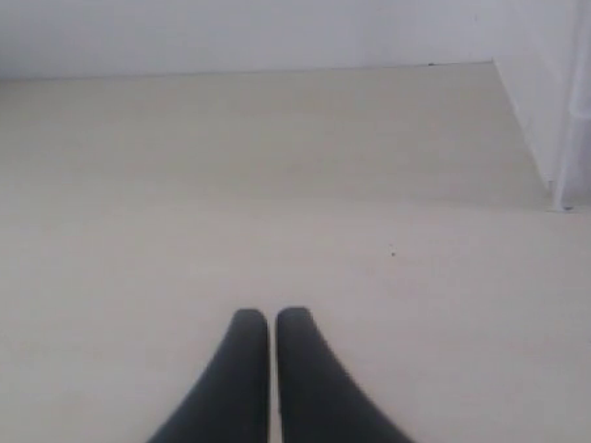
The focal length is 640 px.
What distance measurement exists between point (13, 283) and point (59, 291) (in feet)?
0.118

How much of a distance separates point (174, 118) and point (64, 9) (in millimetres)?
183

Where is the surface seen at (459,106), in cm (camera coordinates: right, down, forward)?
(15.2, -10.7, 60.1)

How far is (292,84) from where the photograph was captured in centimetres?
67.1

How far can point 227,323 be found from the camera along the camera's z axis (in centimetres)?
39.0

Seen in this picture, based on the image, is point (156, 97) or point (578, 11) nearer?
point (578, 11)

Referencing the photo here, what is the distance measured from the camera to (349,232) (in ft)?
1.495

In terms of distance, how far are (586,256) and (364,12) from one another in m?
0.341

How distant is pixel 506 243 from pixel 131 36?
0.452m

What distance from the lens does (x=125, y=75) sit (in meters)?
0.708

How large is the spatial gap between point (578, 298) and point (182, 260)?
249mm

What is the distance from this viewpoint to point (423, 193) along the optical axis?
1.605 ft

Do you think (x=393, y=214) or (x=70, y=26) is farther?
(x=70, y=26)

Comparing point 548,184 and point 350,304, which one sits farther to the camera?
point 548,184

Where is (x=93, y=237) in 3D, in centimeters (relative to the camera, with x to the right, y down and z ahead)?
(-14.8, 1.2, 47.0)

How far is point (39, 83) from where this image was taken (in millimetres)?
720

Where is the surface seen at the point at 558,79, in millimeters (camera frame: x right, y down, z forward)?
(177, -96, 442)

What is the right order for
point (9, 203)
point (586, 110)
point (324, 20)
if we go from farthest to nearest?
1. point (324, 20)
2. point (9, 203)
3. point (586, 110)

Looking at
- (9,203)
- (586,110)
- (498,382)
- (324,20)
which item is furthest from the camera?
(324,20)

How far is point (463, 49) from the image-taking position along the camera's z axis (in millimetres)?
660

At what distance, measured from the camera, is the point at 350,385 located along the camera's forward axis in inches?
3.44

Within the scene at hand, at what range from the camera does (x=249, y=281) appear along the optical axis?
1.375 feet

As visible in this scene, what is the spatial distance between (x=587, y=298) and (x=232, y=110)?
0.366 metres
